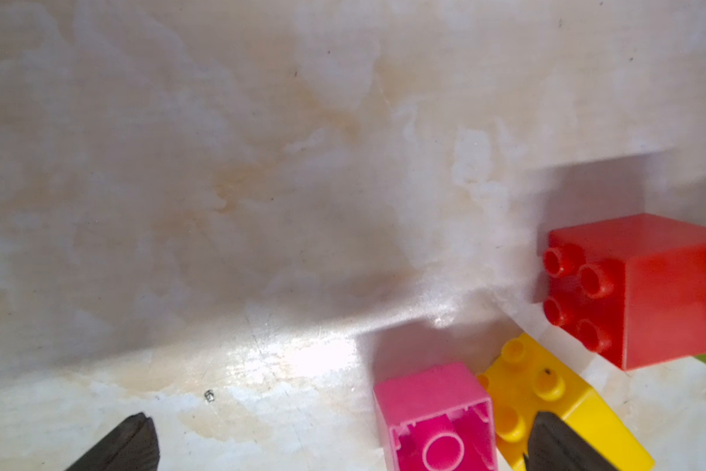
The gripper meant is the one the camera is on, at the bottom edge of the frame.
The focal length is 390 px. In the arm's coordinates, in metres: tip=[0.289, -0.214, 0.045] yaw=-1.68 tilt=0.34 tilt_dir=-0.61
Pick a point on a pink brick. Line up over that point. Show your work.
Pink brick: at (436, 440)
Where the gripper would land: (317, 360)
Error right in the image ≈ 0.033 m
Error up in the image ≈ -0.017 m
Image right, in the arm's axes = (cos(yaw), sin(yaw)) = (cos(-1.68), sin(-1.68)) = (-0.109, -0.994)
Image up, in the arm's axes = (-sin(yaw), cos(yaw)) = (0.994, -0.109)
Move = error right * image right + error up * image up = 0.033 * (-0.109, -0.994) + (-0.017) * (0.994, -0.109) = (-0.020, -0.031) m
Goal = tip + move = (0.289, -0.214) + (-0.020, -0.031) = (0.269, -0.245) m
Length of the move = sqrt((-0.020)^2 + (-0.031)^2) = 0.037 m
Already lined up (within 0.02 m)? 0.037 >= 0.02, so no
